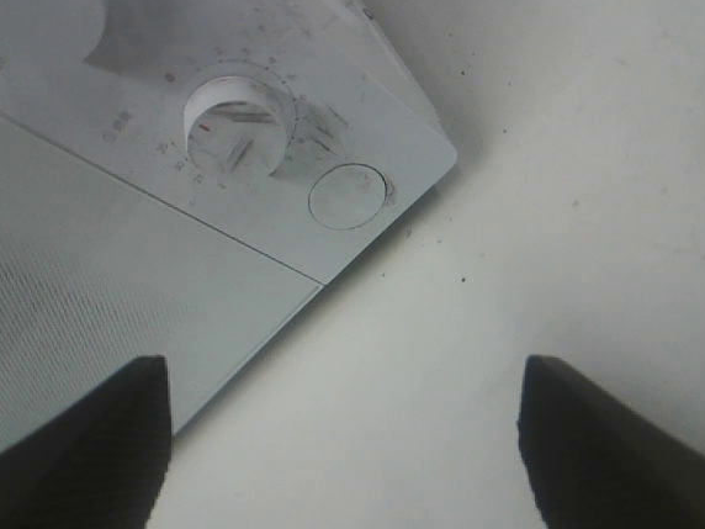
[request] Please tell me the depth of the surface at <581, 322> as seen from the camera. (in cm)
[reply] 22
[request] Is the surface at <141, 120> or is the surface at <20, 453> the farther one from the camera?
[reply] surface at <141, 120>
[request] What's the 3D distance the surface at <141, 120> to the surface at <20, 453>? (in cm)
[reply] 17
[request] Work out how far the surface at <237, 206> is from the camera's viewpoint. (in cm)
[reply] 26
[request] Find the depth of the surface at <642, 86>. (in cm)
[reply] 24
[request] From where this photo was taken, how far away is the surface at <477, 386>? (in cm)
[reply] 24
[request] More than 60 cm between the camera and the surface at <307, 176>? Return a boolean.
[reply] False
